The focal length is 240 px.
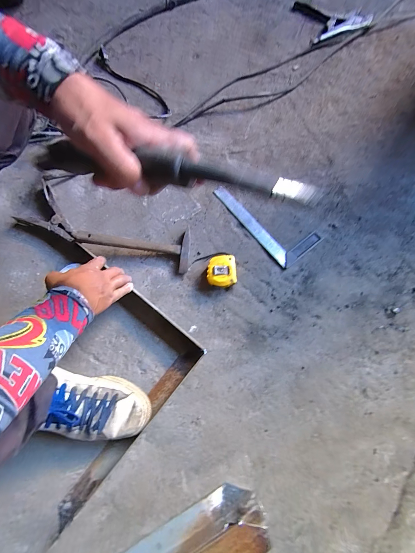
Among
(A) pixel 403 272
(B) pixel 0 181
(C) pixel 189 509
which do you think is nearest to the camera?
(C) pixel 189 509

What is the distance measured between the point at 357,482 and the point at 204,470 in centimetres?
28.0

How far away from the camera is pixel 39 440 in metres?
0.46

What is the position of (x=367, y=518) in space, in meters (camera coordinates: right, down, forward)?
(0.281, 0.425, 0.427)

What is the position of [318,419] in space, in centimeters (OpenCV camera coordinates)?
(21.1, 27.1, 46.2)

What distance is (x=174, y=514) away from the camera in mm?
428

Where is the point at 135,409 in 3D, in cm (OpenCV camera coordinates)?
(-12.8, 23.7, 43.2)

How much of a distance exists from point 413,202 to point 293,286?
1.180ft

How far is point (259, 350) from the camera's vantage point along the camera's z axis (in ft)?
1.61

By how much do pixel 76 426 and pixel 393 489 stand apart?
0.57 metres

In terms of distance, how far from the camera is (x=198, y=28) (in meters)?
0.72

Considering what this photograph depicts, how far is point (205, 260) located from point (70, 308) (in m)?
0.29

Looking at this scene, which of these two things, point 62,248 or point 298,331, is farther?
point 62,248

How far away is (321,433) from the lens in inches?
17.98

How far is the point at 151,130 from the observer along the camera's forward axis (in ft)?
0.75

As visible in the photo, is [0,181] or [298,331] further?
[0,181]

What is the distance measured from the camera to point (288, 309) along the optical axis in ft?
1.67

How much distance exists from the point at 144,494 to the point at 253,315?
0.38 meters

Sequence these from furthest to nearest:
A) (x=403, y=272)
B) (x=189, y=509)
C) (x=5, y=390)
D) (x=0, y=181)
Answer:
1. (x=0, y=181)
2. (x=403, y=272)
3. (x=189, y=509)
4. (x=5, y=390)

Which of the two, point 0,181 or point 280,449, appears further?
point 0,181

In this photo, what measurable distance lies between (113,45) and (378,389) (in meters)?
1.08

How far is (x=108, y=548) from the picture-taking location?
41.6 cm

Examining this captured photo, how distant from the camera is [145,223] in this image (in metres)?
0.56
